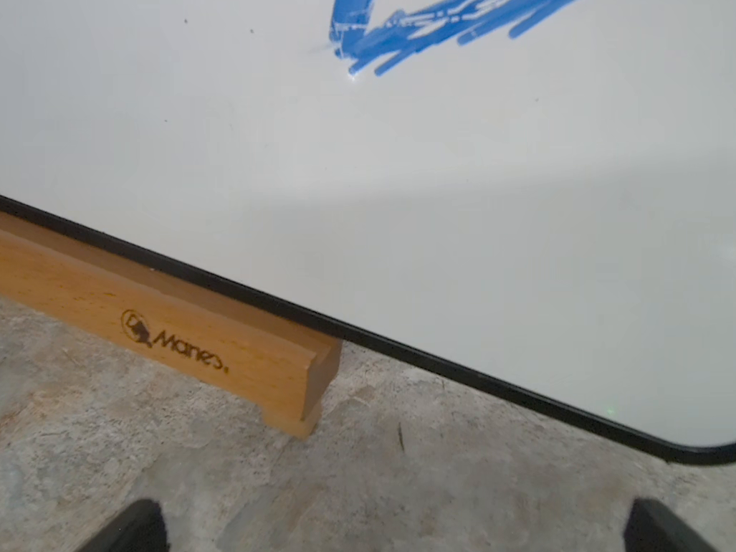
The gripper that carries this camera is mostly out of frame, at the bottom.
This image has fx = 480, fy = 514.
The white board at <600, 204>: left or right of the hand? right
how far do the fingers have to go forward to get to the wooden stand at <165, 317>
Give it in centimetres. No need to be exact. 5
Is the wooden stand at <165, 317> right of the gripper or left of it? left
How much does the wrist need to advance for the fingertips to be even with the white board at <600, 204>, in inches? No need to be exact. 2
